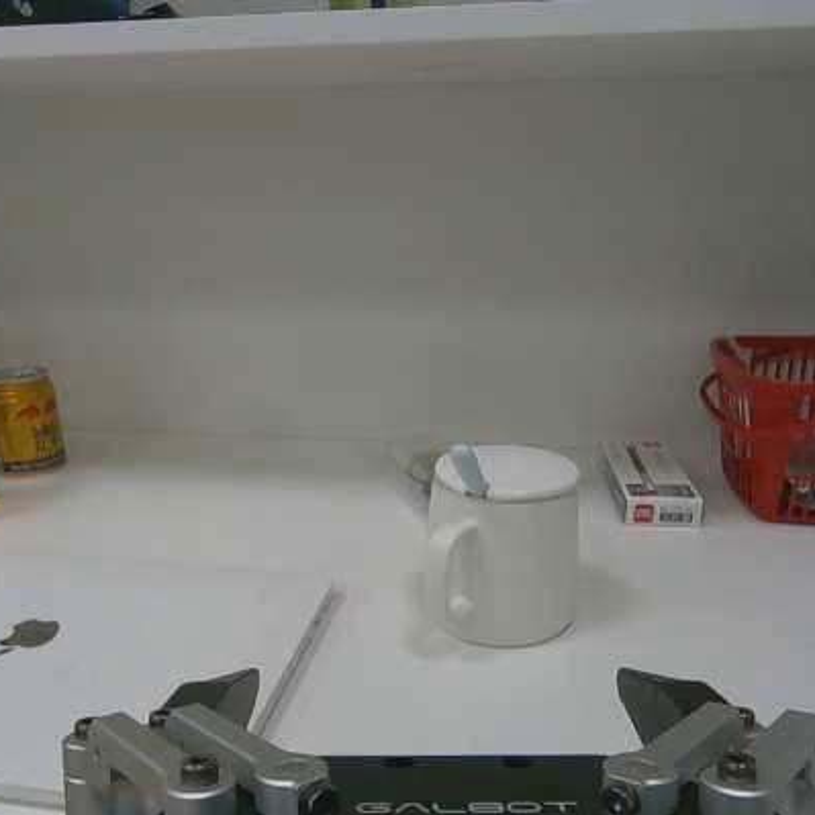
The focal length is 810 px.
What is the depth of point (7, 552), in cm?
56.2
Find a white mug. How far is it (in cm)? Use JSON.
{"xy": [503, 511], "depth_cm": 43.7}
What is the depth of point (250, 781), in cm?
14.3
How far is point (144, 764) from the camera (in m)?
0.146
